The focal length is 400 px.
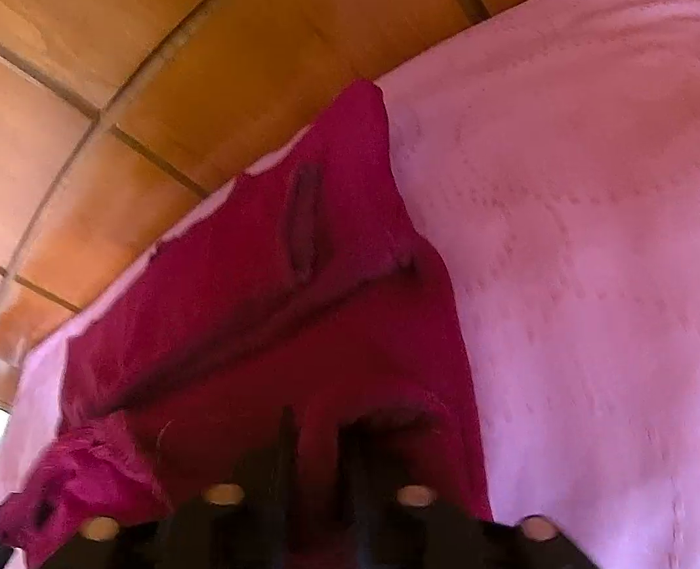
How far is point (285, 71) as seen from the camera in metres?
0.369

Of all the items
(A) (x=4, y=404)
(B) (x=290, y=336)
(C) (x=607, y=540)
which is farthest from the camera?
(A) (x=4, y=404)

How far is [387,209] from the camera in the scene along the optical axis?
0.657ft

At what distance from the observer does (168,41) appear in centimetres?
31.9

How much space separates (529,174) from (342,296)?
0.116 meters

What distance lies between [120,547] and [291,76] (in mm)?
413

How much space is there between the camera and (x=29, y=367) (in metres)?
0.692

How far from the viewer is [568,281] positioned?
6.00 inches

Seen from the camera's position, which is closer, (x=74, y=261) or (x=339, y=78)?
(x=339, y=78)

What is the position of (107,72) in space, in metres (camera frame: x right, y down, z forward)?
(-0.243, -0.229, 0.326)

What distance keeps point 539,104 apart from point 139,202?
46.8 centimetres

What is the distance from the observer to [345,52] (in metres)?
0.359

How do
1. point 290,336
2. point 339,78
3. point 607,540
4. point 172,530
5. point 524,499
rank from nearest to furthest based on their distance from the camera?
1. point 172,530
2. point 607,540
3. point 524,499
4. point 290,336
5. point 339,78

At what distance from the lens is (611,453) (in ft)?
0.361

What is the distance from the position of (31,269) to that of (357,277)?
2.093 ft

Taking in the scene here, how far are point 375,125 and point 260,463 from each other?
0.693ft

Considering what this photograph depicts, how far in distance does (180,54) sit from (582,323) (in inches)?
15.85

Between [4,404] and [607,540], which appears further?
[4,404]

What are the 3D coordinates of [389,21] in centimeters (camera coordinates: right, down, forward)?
(4.4, -25.6, 33.4)

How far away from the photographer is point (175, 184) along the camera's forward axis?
1.519ft

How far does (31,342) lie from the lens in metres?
0.703

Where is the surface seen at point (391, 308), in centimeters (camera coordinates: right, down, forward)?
(1.8, 1.0, 17.1)
